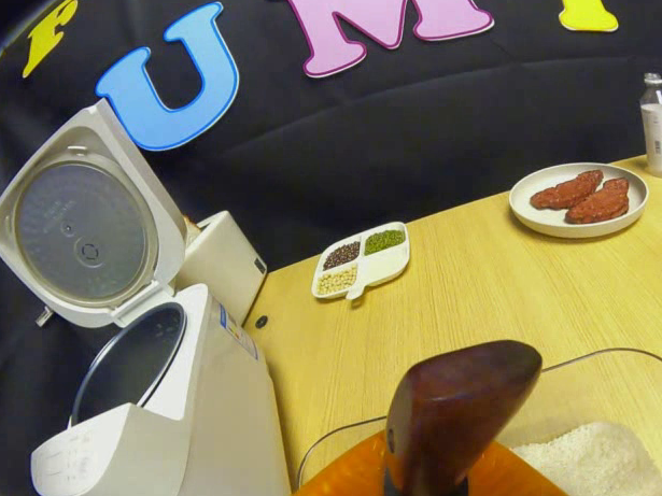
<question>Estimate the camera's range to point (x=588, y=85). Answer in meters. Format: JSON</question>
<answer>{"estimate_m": 0.485}</answer>
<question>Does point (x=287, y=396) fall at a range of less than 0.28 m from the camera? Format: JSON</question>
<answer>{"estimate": false}</answer>
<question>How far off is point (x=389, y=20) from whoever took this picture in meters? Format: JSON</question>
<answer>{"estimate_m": 0.483}</answer>
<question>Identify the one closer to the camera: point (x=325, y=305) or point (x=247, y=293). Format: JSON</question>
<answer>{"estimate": "point (x=325, y=305)"}</answer>
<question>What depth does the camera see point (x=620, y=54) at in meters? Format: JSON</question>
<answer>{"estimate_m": 0.427}</answer>
